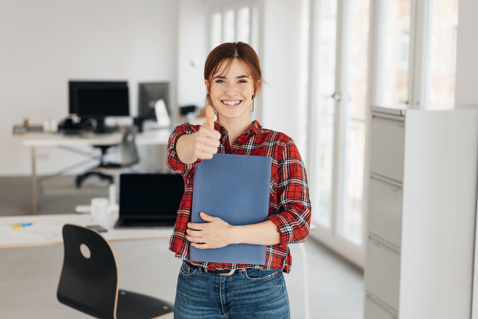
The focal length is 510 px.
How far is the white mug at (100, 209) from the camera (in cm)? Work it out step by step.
Edges: (99, 197), (99, 222)
Physical size across the view: about 13.7 cm
Size in pixels = 222 - 197 = 25 px
Distance = focal length * physical size / size in pixels = 510 * 13.7 / 25 = 279.5 cm
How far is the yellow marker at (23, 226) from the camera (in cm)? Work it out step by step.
Edges: (11, 227), (34, 222)
Physical size across the view: about 12.6 cm
Size in pixels = sqrt((34 - 11)^2 + (227 - 222)^2) = 24 px
Distance = focal length * physical size / size in pixels = 510 * 12.6 / 24 = 267.8 cm
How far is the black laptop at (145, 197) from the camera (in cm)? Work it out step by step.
Edges: (119, 194), (183, 194)
Physical size across the view: about 34.2 cm
Size in pixels = 183 - 119 = 64 px
Distance = focal length * physical size / size in pixels = 510 * 34.2 / 64 = 272.5 cm
